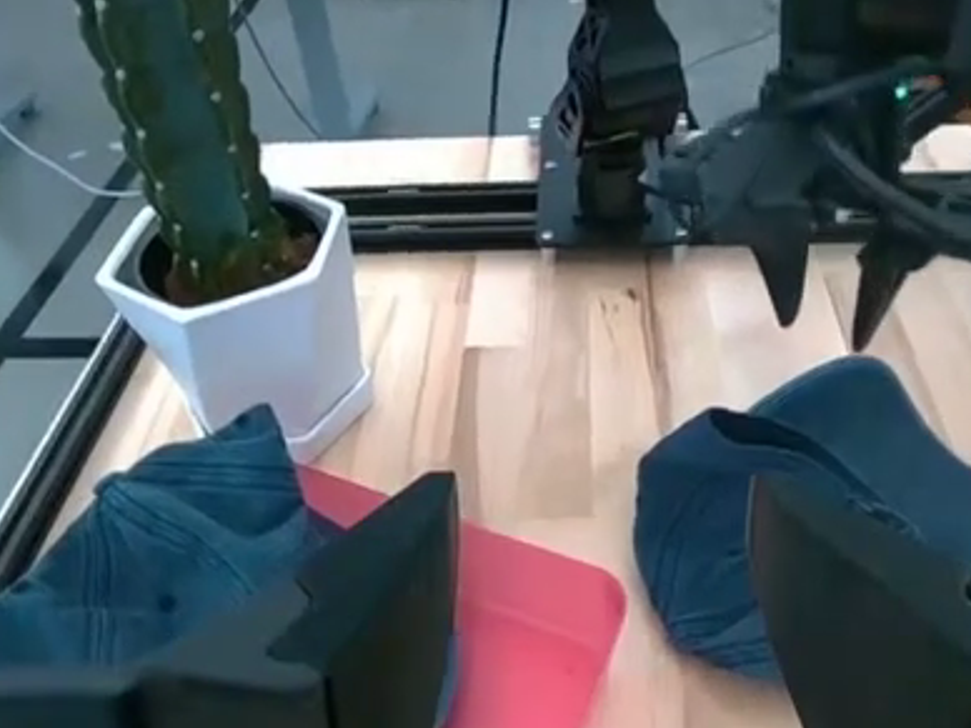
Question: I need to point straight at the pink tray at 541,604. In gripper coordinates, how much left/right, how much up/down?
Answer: Move 0.3 in to the left and 8.2 in down.

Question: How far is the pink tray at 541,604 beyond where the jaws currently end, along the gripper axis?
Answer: That'd be 10.6 in.

